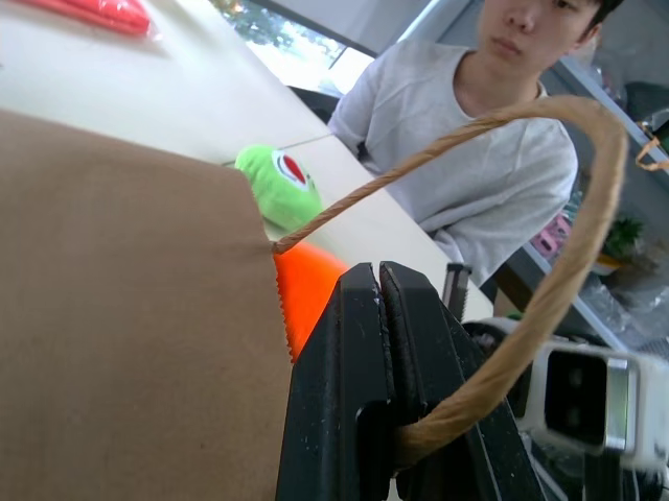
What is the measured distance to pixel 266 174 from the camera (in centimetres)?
36.7

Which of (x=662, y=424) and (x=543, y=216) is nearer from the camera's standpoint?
(x=662, y=424)

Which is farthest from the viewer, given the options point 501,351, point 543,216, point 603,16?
point 543,216

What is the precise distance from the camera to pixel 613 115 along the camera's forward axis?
0.065m

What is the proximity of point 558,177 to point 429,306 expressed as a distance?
29.09 inches

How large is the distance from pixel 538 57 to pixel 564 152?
171 mm

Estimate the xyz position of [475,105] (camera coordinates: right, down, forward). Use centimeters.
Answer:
(24.4, -25.1, 71.0)

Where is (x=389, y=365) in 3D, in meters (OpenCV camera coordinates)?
(0.009, 0.018, 0.063)

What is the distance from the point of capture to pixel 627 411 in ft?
0.534

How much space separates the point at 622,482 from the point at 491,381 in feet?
0.572

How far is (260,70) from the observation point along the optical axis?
62.3 cm

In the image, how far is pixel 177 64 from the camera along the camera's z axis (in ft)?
1.515

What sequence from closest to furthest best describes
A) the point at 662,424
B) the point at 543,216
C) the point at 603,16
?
the point at 662,424 → the point at 603,16 → the point at 543,216

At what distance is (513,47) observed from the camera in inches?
23.78

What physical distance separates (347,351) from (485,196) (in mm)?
752

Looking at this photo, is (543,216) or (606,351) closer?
(606,351)

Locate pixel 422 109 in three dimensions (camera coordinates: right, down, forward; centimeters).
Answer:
(16.2, -25.8, 74.6)

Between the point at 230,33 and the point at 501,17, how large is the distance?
0.402 m

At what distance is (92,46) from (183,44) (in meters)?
0.143

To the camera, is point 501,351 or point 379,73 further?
point 379,73

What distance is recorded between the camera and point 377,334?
6.6 cm

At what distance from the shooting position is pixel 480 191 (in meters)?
0.749

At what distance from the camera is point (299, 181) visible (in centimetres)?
38.6
